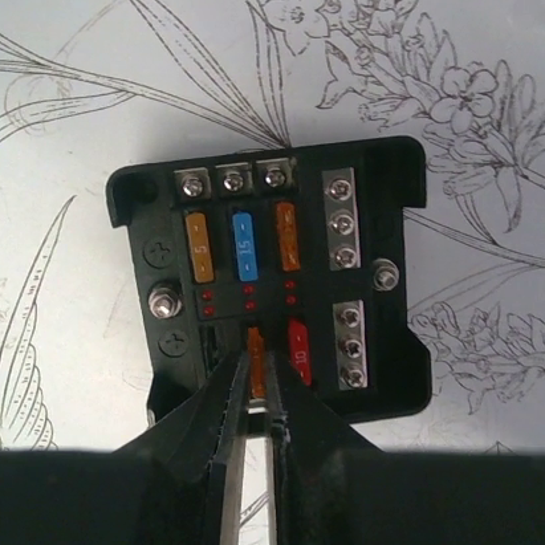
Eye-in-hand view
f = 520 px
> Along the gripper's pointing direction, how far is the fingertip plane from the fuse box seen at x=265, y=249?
Approx. 2.8 cm.
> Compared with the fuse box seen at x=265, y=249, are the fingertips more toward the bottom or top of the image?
Bottom.
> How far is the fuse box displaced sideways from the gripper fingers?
Right 0.7 cm.
